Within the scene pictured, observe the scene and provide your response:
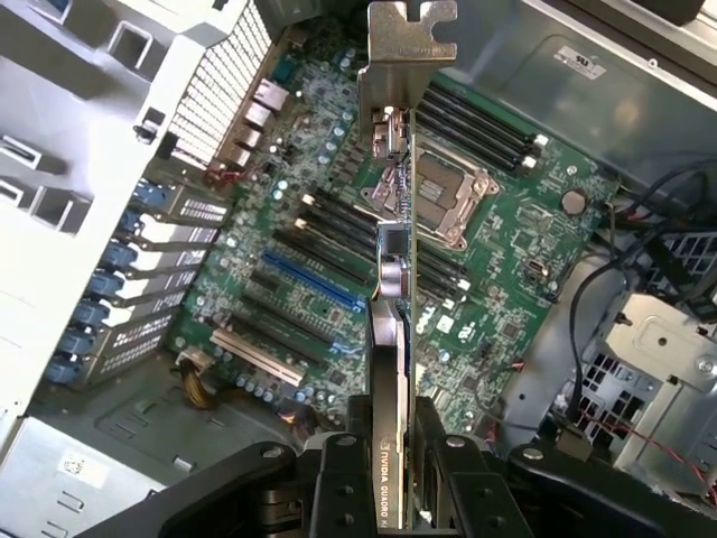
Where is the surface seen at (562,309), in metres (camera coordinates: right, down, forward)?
(0.183, 0.032, 0.395)

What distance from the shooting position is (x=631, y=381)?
34.2 centimetres

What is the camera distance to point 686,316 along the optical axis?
1.000ft

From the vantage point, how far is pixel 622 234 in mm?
390

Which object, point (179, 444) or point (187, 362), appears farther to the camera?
point (187, 362)

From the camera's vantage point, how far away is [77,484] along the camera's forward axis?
0.811ft

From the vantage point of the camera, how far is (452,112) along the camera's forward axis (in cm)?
37.1

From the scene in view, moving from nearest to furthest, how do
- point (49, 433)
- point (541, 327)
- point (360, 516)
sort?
point (360, 516) → point (49, 433) → point (541, 327)

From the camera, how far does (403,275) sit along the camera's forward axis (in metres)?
0.163

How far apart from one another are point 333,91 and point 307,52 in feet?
0.128

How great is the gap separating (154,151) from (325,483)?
202 millimetres

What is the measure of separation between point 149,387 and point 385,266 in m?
0.253

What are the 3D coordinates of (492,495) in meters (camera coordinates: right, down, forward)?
(0.027, 0.046, 0.090)

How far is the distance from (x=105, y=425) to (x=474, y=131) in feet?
1.139

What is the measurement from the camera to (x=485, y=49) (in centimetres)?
31.1

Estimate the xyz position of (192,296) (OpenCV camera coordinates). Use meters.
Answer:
(-0.145, 0.020, 0.385)

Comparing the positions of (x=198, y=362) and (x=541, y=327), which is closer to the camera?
(x=198, y=362)

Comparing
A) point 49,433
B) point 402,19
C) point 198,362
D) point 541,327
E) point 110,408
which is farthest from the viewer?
point 541,327

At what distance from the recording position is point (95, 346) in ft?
0.916

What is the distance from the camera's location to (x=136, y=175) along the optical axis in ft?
0.759

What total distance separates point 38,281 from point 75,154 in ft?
0.407

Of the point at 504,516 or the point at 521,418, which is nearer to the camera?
the point at 504,516

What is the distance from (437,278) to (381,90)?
251 mm
